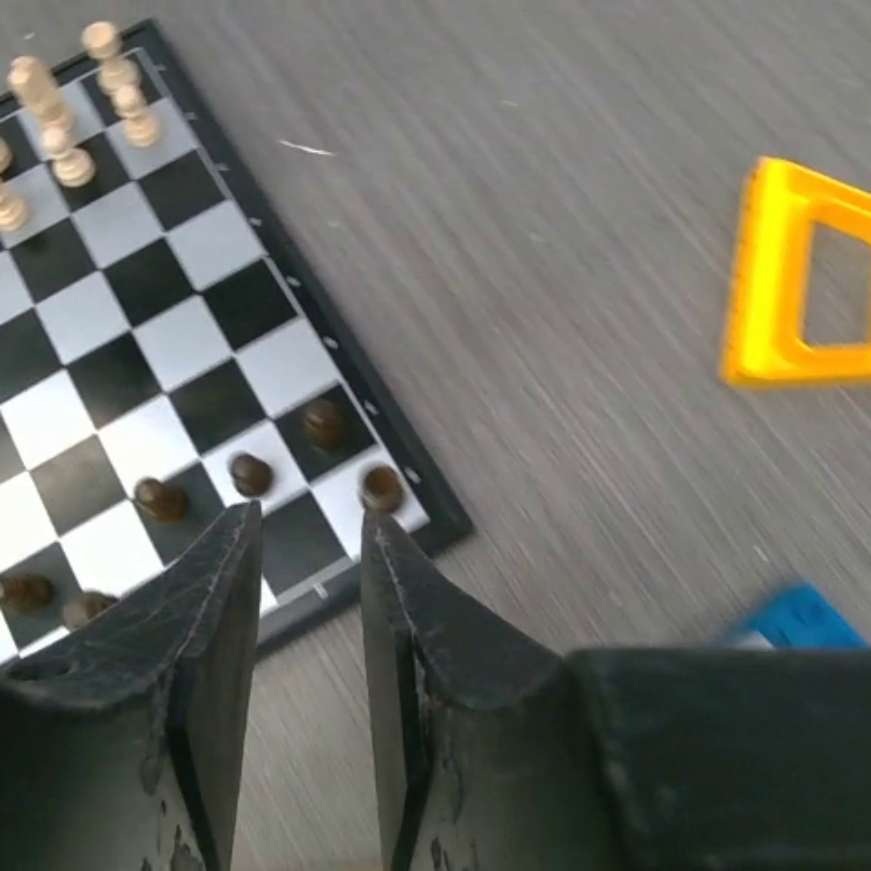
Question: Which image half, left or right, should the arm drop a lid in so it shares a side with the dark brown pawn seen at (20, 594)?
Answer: left

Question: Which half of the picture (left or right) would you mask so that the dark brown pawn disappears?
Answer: left

